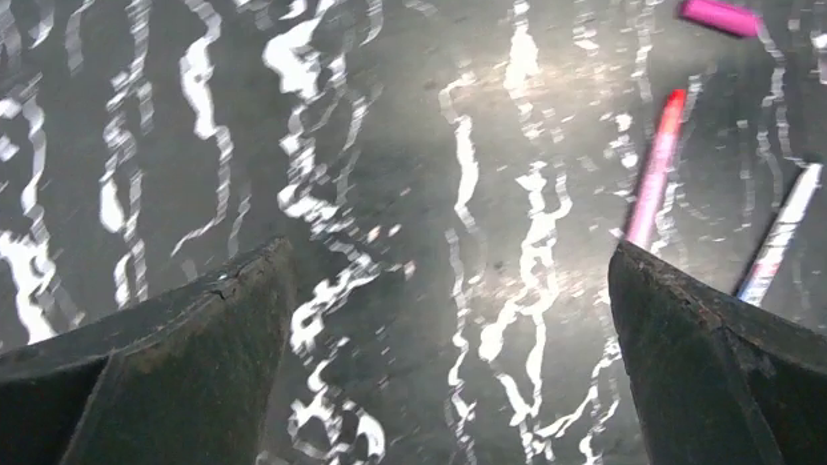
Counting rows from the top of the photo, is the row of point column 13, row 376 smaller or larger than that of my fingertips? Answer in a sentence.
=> The row number is larger for point column 13, row 376.
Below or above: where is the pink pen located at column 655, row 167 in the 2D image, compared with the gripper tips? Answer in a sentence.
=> The pink pen located at column 655, row 167 appears above the gripper tips in the 2D image.
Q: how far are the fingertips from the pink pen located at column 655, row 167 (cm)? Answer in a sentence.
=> Distance is 21.4 centimetres.
